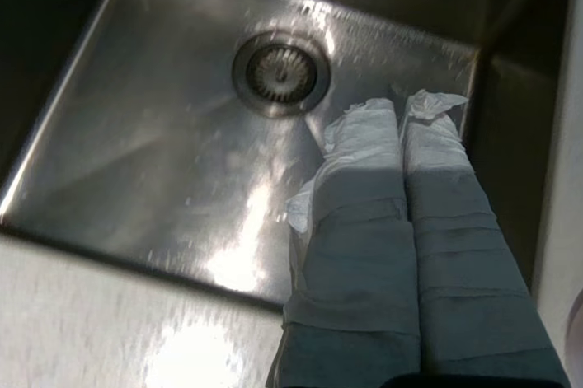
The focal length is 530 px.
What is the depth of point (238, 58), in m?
0.617
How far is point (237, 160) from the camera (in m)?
0.579
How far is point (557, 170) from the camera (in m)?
0.389
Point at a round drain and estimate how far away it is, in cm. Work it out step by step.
Position in the image: (281, 76)
Edge pixels: (232, 74), (329, 74)
Size in pixels = 329 - 232 = 97 px
Real size ≈ 11.2 cm
Depth = focal length * real size / size in pixels = 530 * 11.2 / 97 = 61.2 cm
